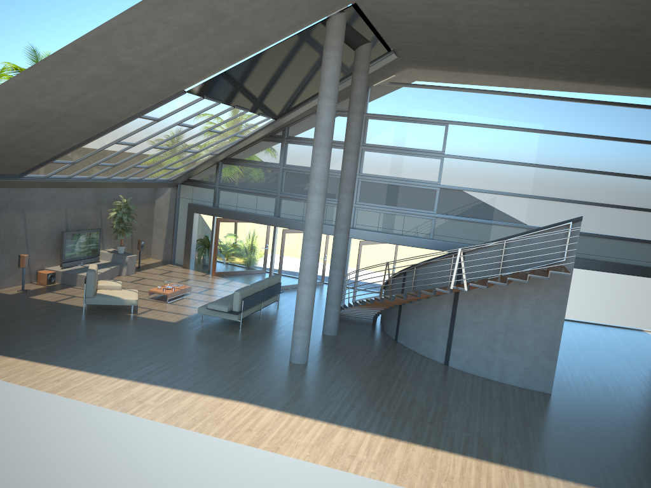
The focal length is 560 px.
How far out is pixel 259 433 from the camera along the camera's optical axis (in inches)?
330

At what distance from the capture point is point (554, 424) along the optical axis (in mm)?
9931

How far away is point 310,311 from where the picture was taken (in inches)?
449

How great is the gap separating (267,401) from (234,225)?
1038cm

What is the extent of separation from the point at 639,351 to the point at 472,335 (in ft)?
21.6

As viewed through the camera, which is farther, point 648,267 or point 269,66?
point 648,267

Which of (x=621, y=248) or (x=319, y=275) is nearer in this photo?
(x=621, y=248)

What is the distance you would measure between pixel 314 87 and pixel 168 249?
894 cm

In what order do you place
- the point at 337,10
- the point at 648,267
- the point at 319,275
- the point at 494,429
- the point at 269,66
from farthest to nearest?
1. the point at 319,275
2. the point at 648,267
3. the point at 269,66
4. the point at 337,10
5. the point at 494,429

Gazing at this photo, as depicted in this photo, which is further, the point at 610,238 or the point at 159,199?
the point at 159,199

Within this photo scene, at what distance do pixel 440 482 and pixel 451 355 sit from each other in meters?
4.99

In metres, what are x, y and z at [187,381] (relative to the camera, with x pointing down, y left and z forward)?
(2.44, 2.44, 9.99)

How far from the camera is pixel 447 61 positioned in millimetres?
14777

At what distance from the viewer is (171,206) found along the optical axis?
2017 cm

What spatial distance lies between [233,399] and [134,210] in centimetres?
1176

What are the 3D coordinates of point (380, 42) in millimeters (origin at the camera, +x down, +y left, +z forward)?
(-4683, -1276, 13081)

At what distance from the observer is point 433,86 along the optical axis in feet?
53.6

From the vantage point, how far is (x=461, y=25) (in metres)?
11.3

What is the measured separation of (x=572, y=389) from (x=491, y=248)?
3.44m

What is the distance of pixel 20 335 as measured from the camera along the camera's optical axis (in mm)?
11300

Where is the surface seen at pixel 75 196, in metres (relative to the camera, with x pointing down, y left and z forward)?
(-1.39, 7.34, 16.55)

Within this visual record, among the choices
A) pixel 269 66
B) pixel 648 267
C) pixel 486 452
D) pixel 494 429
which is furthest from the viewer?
pixel 648 267

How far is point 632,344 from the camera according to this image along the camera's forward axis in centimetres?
1618
